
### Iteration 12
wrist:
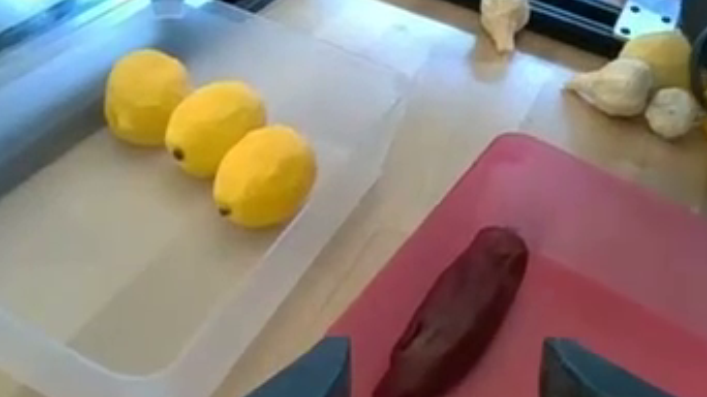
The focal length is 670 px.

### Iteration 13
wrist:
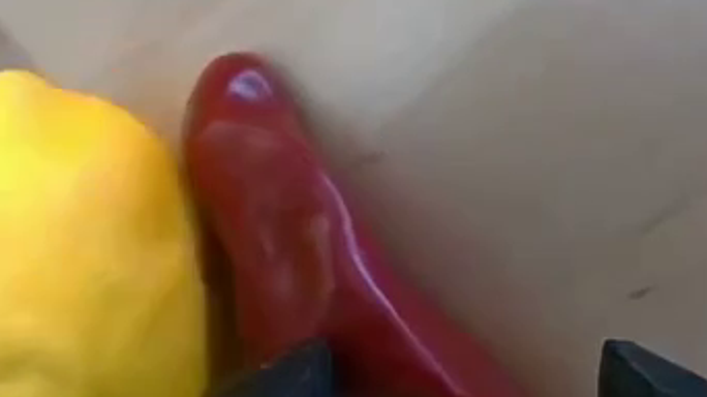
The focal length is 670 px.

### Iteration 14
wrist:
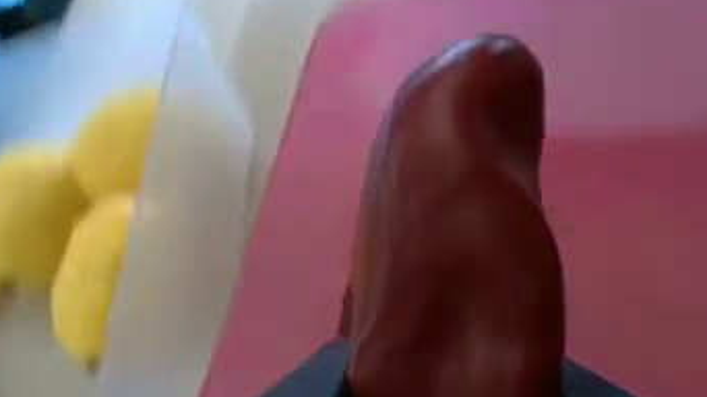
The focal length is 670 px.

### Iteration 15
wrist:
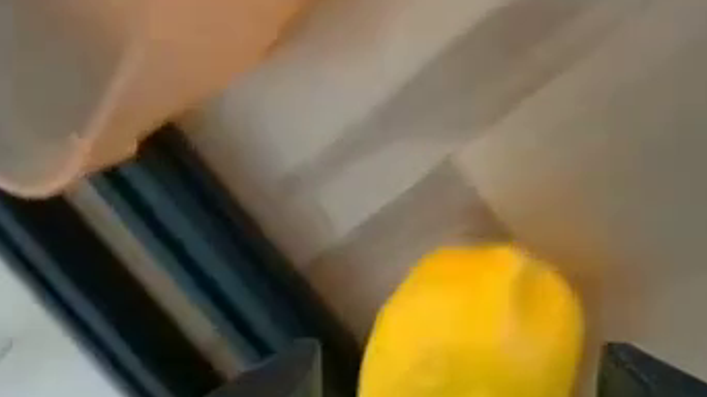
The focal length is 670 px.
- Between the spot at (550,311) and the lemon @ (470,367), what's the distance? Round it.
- Just about 2 centimeters.
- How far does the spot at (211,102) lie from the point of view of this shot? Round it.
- It's about 18 centimeters away.
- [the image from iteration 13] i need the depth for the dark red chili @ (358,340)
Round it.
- Looks like 12 centimeters.
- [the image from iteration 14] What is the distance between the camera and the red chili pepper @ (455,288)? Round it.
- Close to 8 centimeters.
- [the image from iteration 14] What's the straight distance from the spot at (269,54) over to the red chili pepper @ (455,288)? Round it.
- 27 centimeters
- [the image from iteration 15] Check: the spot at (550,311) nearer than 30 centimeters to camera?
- yes
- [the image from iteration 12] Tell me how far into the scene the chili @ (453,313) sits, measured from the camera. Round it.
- Around 32 centimeters.
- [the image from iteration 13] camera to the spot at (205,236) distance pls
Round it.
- I'd estimate 13 centimeters.
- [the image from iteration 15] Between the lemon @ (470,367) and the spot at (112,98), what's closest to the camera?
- the spot at (112,98)
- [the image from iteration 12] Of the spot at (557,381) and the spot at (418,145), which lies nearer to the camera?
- Looks like the spot at (557,381).
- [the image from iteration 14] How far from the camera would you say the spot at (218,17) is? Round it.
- Somewhere near 37 centimeters.
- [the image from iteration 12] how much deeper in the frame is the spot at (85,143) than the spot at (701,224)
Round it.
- by 8 centimeters
